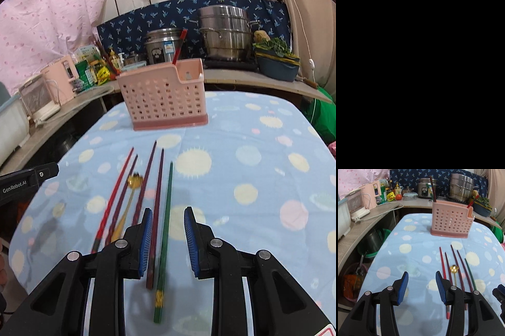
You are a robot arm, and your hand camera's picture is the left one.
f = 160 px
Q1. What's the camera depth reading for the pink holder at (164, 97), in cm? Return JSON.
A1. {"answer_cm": 31.5}

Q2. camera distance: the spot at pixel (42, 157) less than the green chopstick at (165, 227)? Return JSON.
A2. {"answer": false}

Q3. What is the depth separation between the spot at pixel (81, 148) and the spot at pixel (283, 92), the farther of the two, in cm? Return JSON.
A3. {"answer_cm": 10.0}

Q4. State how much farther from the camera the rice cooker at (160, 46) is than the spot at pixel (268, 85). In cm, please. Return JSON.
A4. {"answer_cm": 23.0}

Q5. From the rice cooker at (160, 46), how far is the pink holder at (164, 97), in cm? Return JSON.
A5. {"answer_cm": 65.8}

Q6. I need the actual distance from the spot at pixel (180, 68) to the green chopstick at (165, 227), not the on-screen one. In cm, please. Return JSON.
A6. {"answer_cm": 32.8}

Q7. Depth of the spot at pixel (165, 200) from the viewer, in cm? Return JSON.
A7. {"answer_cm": 22.4}

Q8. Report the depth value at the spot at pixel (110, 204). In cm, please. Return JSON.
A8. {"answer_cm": 23.6}

